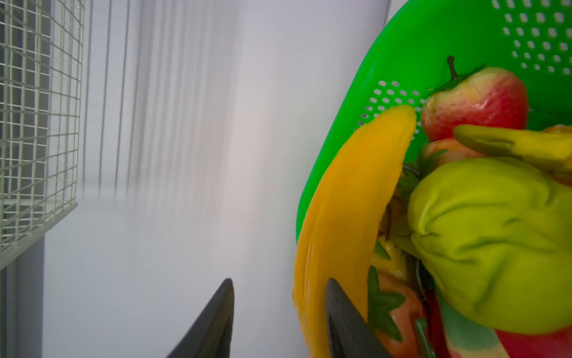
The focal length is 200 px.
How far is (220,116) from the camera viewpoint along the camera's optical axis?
0.245m

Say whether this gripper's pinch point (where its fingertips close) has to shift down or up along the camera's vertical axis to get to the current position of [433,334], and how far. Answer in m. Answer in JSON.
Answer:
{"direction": "down", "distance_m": 0.035}

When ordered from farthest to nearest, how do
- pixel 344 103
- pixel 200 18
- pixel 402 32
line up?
1. pixel 200 18
2. pixel 344 103
3. pixel 402 32

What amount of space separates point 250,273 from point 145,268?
135 mm

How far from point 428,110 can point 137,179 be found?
293mm

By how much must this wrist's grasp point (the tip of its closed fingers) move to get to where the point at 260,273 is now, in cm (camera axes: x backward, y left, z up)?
(-21.0, 3.0, -8.6)

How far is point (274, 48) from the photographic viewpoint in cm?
25.3

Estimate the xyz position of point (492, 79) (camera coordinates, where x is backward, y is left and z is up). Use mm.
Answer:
(-133, -140, 60)

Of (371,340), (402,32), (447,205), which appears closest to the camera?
(371,340)

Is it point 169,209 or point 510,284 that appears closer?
point 510,284

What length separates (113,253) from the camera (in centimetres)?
23.0

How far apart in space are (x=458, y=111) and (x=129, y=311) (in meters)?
0.386

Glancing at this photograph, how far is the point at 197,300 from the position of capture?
0.909ft

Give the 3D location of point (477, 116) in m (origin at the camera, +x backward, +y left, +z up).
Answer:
(-0.138, -0.135, 0.038)

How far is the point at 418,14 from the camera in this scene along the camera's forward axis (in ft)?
0.469

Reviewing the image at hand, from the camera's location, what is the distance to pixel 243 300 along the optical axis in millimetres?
302

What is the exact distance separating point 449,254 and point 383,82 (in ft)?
0.483

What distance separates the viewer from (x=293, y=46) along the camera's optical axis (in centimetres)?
26.1

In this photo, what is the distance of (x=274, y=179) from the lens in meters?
0.285

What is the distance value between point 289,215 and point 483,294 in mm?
235

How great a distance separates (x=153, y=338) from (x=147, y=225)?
149 mm

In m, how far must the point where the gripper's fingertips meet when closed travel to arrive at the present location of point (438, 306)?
0.097

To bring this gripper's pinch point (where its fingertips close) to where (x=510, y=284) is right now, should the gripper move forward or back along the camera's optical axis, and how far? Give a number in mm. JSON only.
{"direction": "back", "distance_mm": 23}

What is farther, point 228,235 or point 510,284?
point 228,235

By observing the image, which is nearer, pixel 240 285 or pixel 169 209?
pixel 169 209

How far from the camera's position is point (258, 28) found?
24.2cm

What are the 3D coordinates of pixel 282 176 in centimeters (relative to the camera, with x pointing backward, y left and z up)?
(-28.8, -0.3, -0.1)
